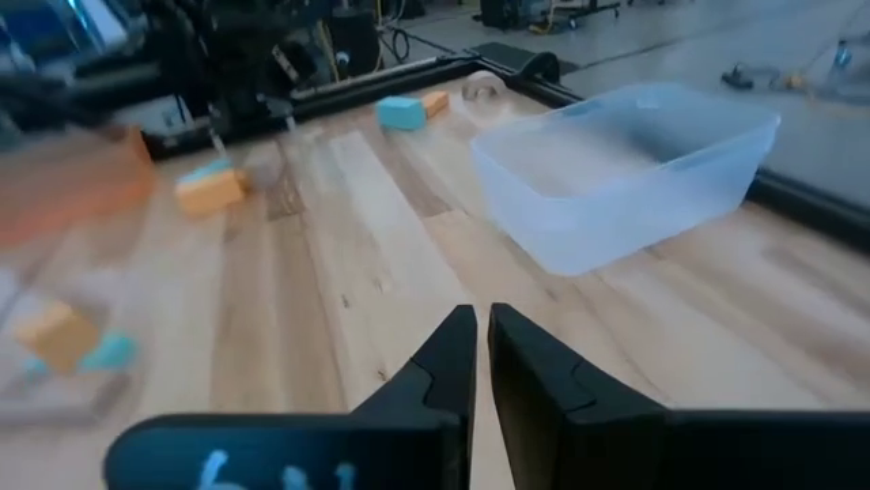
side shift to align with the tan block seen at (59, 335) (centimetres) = left 25.4
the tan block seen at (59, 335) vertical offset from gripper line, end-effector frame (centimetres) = down 9.5
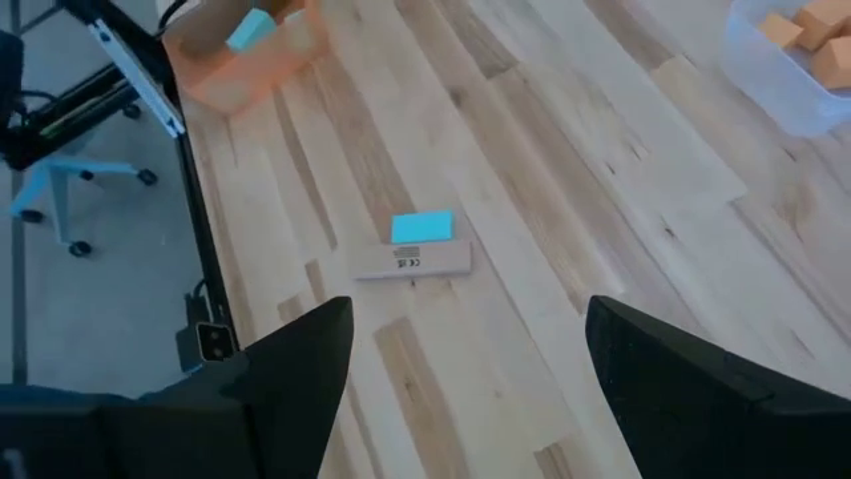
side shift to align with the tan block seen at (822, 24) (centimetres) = right 31.6
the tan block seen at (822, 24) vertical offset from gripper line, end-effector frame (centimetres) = up 10.0
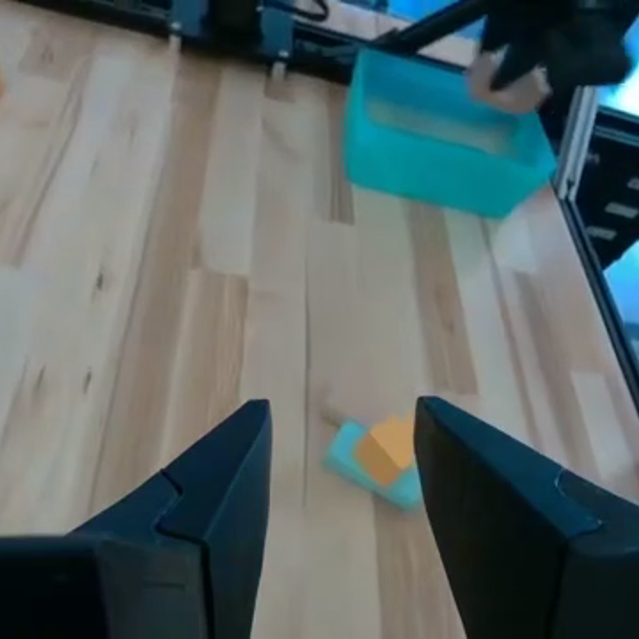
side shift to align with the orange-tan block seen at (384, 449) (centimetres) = right 4.3
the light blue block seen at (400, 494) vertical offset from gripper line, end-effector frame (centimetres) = down 15.9
